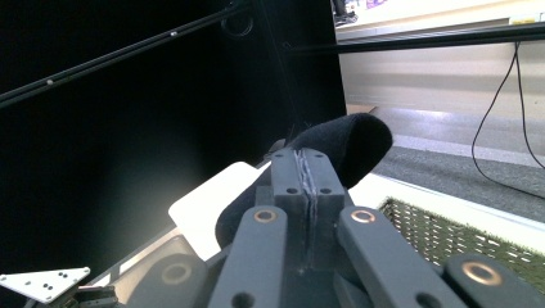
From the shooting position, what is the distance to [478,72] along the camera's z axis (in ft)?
4.028

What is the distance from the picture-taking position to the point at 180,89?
1365 mm

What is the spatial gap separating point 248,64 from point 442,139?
1.203m

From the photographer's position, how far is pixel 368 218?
2.89 inches

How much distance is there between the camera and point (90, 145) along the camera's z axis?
1.190m

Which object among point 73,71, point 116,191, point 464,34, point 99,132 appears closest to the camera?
point 464,34

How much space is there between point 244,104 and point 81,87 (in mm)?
777

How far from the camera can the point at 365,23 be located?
1.485 meters

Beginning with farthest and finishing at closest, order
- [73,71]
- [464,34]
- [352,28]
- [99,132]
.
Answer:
1. [352,28]
2. [99,132]
3. [73,71]
4. [464,34]

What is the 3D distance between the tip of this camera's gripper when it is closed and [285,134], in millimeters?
1706

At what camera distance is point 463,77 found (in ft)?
4.224

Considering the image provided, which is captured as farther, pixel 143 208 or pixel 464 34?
pixel 143 208

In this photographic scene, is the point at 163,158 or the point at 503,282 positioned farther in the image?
the point at 163,158

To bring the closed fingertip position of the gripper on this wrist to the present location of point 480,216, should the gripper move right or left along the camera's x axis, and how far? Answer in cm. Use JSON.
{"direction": "right", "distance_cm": 30.3}

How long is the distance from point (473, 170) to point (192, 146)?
4.637 feet

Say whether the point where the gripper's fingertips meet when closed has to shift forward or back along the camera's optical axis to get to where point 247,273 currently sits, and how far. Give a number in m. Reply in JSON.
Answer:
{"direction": "back", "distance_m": 0.058}

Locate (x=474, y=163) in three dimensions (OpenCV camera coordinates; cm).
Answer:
(101.1, 5.4, 137.9)

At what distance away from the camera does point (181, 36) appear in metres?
1.312

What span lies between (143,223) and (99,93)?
0.661 m

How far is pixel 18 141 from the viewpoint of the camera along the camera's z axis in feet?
3.431

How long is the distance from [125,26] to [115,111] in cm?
36.0

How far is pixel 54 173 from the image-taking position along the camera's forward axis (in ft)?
3.728

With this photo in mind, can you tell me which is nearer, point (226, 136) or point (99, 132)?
point (99, 132)

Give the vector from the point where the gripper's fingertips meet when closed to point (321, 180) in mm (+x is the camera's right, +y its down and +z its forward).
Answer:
(8, 2, -21)

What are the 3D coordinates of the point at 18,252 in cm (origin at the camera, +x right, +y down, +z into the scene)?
(-103.0, 40.5, 112.9)

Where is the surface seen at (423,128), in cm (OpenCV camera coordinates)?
(96.2, -15.2, 176.3)

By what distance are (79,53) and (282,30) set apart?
935 mm
